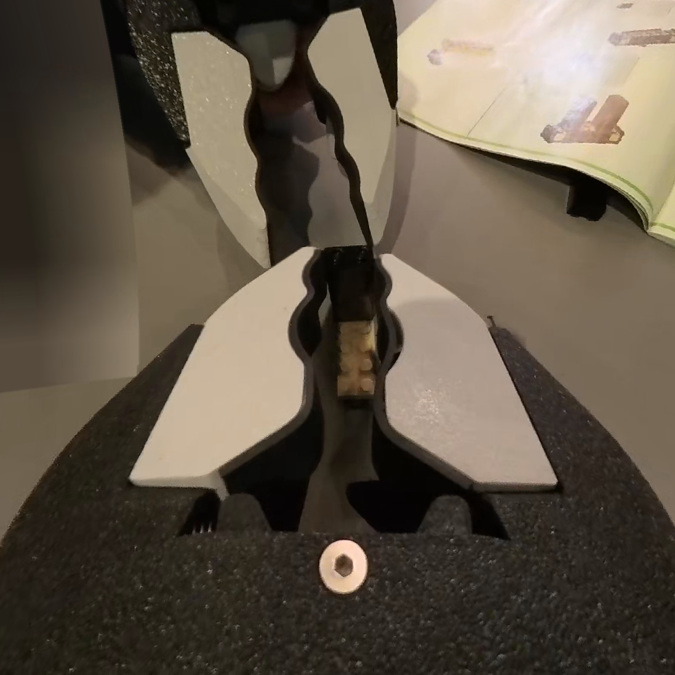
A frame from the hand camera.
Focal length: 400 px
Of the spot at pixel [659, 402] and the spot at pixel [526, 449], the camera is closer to the spot at pixel [526, 449].
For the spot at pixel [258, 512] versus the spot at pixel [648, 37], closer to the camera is the spot at pixel [258, 512].
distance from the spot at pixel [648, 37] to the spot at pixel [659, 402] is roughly 222 mm
